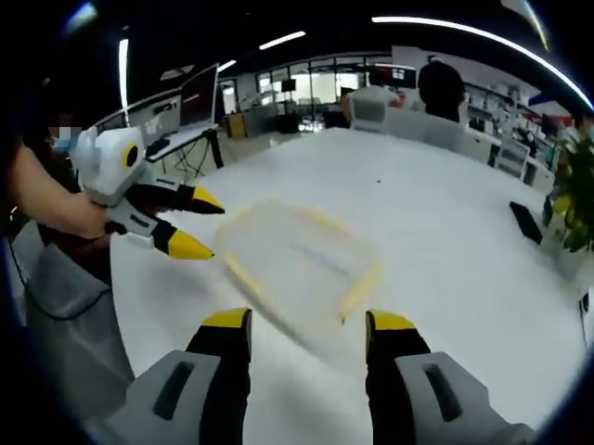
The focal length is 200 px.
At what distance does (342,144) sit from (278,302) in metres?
0.683

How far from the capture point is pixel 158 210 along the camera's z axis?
203 millimetres

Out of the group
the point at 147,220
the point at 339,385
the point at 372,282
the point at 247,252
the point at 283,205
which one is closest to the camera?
the point at 339,385

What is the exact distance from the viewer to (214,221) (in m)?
0.362

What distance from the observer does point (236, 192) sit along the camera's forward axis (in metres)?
0.454

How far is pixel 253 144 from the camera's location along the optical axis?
3930 mm

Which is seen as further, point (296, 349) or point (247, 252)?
point (247, 252)

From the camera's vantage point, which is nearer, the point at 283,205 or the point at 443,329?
the point at 443,329

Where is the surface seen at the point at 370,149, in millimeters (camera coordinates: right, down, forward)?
(242, -279, 659)

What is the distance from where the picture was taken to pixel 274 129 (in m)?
4.932

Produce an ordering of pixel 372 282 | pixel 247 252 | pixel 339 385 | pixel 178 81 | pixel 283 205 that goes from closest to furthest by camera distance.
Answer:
pixel 339 385 < pixel 372 282 < pixel 247 252 < pixel 283 205 < pixel 178 81

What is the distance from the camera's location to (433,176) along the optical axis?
463 mm

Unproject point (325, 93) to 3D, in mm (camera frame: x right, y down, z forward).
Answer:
(567, -3705, 4587)

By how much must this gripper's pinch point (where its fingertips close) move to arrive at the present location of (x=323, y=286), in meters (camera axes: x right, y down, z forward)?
(0.011, 0.020, 0.103)

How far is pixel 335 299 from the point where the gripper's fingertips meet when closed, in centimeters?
9.5

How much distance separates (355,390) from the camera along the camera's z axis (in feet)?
0.421

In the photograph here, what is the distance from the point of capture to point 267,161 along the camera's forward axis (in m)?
0.612

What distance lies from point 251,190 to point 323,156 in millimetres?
285

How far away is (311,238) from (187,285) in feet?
0.665

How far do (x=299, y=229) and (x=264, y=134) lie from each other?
5073mm

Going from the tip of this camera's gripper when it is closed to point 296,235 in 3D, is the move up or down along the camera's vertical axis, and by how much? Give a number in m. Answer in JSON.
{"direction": "up", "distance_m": 0.039}

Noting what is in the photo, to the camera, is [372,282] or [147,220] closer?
[147,220]

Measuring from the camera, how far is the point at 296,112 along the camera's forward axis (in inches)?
188.00

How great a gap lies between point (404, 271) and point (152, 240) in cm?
29.9

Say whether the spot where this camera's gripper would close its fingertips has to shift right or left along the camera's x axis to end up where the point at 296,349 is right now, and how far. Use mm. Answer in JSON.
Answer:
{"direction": "left", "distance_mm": 20}

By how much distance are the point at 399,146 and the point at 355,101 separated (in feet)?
4.943

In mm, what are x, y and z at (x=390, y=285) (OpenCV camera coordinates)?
(106, 74, 221)
